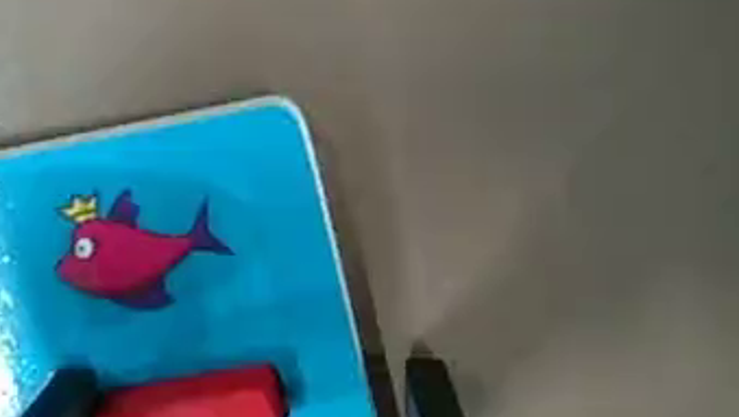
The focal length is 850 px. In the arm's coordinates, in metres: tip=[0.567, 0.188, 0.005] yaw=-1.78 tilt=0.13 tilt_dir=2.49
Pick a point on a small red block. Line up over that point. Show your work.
Small red block: at (225, 411)
Going straight down, the gripper lands at: (257, 389)
Offset right in the picture ≈ -0.004 m
Offset up in the picture ≈ 0.001 m
Picture right, in the arm's axes = (cos(yaw), sin(yaw)) = (cos(-1.78), sin(-1.78)) = (-0.208, -0.978)
Picture up, in the arm's axes = (-sin(yaw), cos(yaw)) = (0.978, -0.208)
Move = offset right × picture right + offset up × picture up = -0.004 × (-0.208, -0.978) + 0.001 × (0.978, -0.208) = (0.002, 0.004) m
New position = tip + move = (0.567, 0.188) + (0.002, 0.004) = (0.569, 0.192) m
Distance to move = √(0.002² + 0.004²) = 0.004 m
Lined up before the move (within 0.02 m)? 0.004 < 0.02, so yes
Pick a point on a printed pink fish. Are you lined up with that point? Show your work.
Printed pink fish: at (118, 263)
Going straight down, the gripper lands at: (257, 389)
Offset right in the picture ≈ -0.024 m
Offset up in the picture ≈ 0.026 m
Picture right, in the arm's axes = (cos(yaw), sin(yaw)) = (cos(-1.78), sin(-1.78)) = (-0.208, -0.978)
Picture up, in the arm's axes = (-sin(yaw), cos(yaw)) = (0.978, -0.208)
Move = offset right × picture right + offset up × picture up = -0.024 × (-0.208, -0.978) + 0.026 × (0.978, -0.208) = (0.030, 0.018) m
New position = tip + move = (0.567, 0.188) + (0.030, 0.018) = (0.597, 0.206) m
Distance to move = √(0.030² + 0.018²) = 0.035 m
Lined up (within 0.02 m)? 0.035 ≥ 0.02, so no
